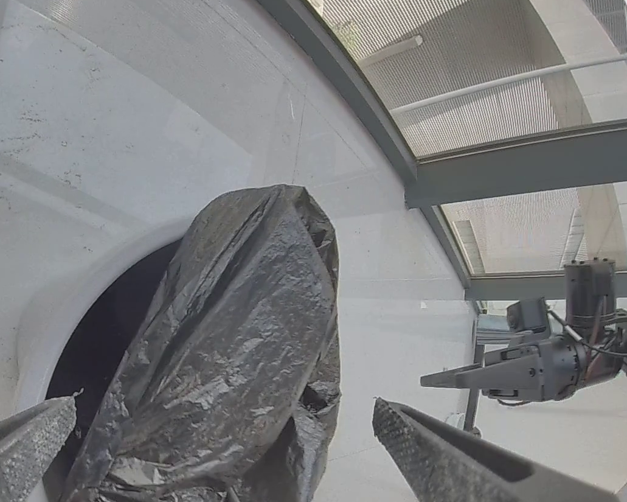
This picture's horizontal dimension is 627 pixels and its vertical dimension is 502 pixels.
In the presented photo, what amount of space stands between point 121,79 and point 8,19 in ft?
0.568

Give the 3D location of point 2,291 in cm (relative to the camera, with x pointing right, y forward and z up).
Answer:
(-29.9, 20.9, -4.1)

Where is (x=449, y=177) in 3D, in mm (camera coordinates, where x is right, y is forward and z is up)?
(481, 1108, 250)

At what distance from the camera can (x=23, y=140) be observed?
233mm

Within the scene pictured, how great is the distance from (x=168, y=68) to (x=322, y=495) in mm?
993

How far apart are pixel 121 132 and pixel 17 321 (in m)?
0.266

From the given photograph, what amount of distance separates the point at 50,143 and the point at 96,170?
0.064m

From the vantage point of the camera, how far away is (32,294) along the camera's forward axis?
237 millimetres

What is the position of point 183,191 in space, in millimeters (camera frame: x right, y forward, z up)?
(-182, 422, 86)

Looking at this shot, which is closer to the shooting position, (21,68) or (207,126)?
(21,68)

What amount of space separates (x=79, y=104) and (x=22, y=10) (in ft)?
0.515

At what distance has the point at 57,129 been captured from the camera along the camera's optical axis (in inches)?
10.56

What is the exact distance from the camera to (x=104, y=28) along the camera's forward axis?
12.60 inches

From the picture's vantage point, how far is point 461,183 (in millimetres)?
1080

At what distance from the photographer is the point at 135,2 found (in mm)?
364

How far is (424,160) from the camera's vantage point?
1174mm

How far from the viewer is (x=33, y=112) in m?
0.243

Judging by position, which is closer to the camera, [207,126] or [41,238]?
[41,238]

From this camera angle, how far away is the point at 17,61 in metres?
0.222

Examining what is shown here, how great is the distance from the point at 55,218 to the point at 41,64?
7.82 inches
